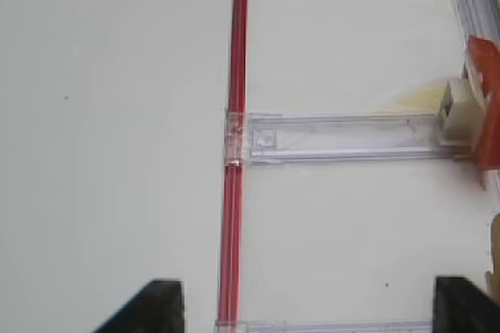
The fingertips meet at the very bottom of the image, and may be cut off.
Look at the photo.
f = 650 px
the tomato slice at <490, 118> distance along gripper axis (cm): 23.9
the tomato slice at <490, 118> lateral displacement from the jaws (cm; count right as positive): 10.3
